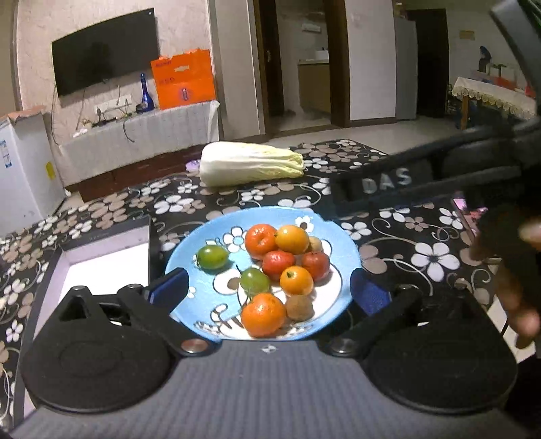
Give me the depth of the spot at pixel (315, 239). About 289 millimeters.
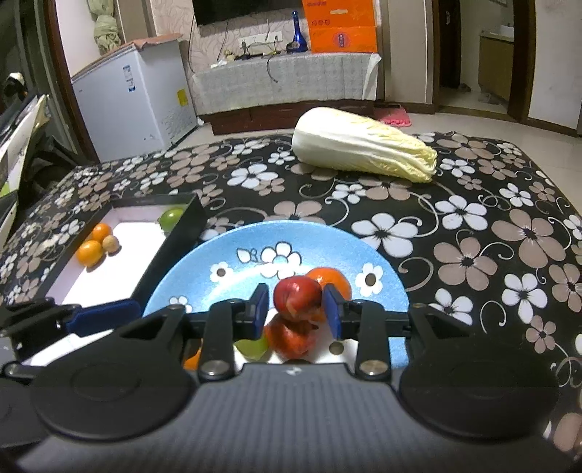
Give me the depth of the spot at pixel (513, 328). About 164 millimeters.
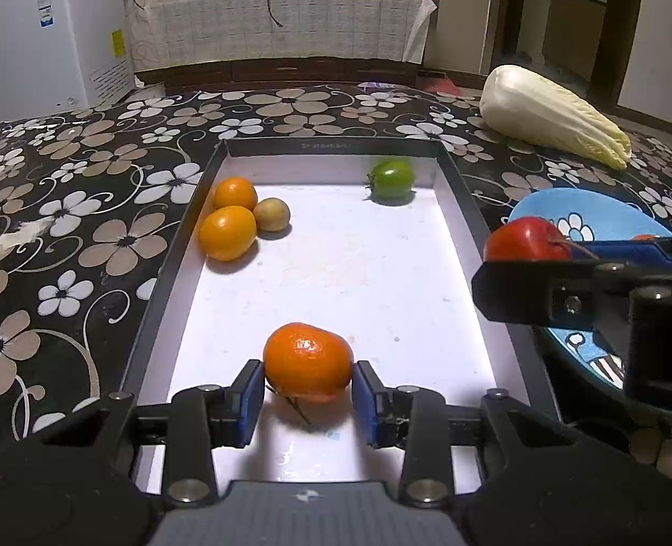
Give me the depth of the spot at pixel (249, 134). About 399 millimeters.
